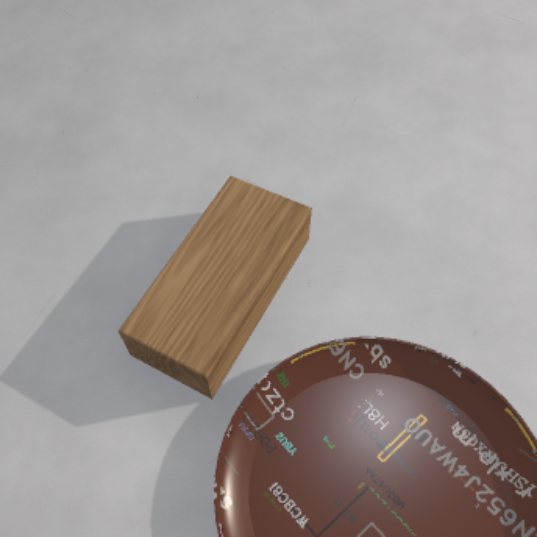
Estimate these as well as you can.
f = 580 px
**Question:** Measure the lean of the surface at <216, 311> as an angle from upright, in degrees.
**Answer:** 90°.

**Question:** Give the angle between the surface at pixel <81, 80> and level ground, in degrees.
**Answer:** 0°.

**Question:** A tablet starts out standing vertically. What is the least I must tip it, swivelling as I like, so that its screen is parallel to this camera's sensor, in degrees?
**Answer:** 58°.

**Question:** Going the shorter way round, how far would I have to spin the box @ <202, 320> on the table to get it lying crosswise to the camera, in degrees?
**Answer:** 62°.

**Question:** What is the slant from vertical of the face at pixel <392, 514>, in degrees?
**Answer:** 90°.

